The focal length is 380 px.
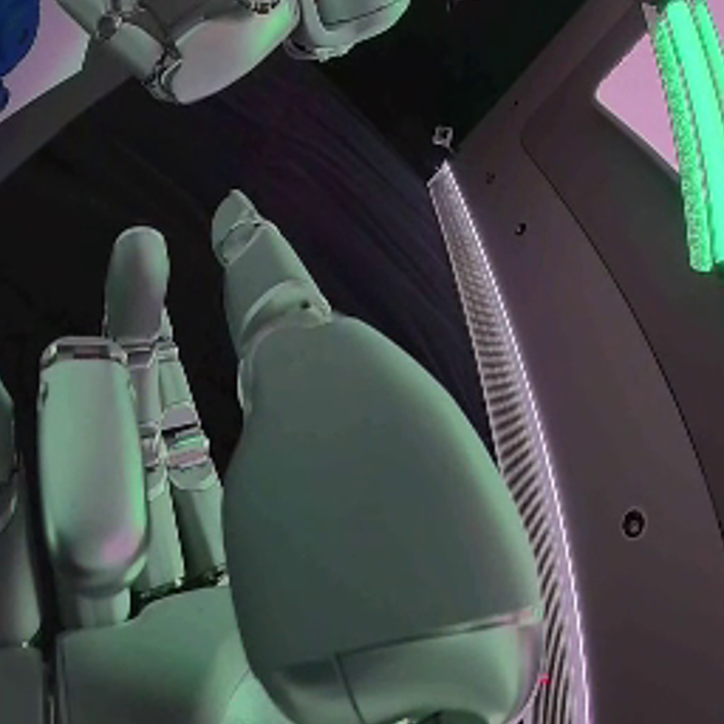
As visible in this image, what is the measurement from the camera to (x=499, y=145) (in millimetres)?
2739

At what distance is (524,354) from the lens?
2.030 meters

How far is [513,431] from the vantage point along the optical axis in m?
1.908

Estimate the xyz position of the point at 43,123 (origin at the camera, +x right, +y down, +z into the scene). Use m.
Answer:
(-0.321, -0.212, 0.273)

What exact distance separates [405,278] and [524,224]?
0.986m

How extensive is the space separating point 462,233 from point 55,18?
9.169ft

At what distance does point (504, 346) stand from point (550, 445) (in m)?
0.562

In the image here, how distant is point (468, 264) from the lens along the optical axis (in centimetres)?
261.3

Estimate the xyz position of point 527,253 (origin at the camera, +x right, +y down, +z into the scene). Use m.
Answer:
(1.024, -0.512, 2.242)

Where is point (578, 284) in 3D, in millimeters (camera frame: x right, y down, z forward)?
(1164, -316, 1906)

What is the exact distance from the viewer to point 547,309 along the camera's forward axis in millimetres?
2014

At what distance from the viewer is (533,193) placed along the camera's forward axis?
234.7cm

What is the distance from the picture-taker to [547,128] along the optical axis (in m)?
2.411

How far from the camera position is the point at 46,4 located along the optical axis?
0.560 feet

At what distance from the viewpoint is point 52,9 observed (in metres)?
0.180
